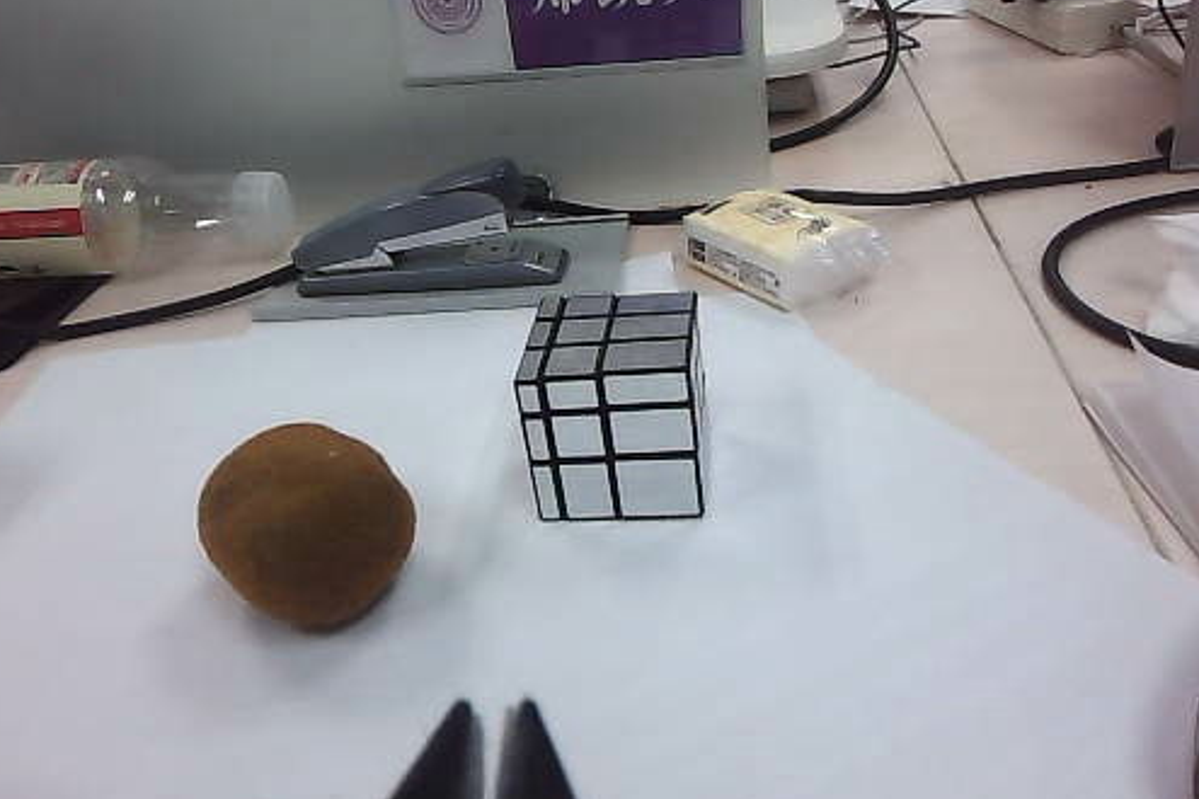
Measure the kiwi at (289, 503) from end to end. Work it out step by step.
Physical span ≈ 6.8 cm
Opposite edges: (234, 448), (383, 597)
Span in pixels = √((383 − 234)² + (597 − 448)²) = 211 px
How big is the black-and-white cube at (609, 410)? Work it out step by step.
Physical span ≈ 7.9 cm
Opposite edges: (604, 294), (614, 519)
Span in pixels = √((614 − 604)² + (519 − 294)²) = 225 px
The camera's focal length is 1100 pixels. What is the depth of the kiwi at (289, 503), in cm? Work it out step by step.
Depth = focal length × physical span ÷ span in pixels = 1100 × 6.8 ÷ 211 = 35.5 cm
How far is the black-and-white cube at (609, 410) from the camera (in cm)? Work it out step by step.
Depth = focal length × physical span ÷ span in pixels = 1100 × 7.9 ÷ 225 = 38.6 cm
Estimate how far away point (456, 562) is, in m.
0.367
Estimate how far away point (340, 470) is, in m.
0.339
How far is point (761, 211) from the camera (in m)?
0.520
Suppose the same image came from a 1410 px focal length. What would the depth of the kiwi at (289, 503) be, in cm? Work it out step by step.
Depth = focal length × physical span ÷ span in pixels = 1410 × 6.8 ÷ 211 = 45.4 cm
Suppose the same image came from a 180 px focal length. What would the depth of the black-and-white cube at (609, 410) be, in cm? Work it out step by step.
Depth = focal length × physical span ÷ span in pixels = 180 × 7.9 ÷ 225 = 6.3 cm
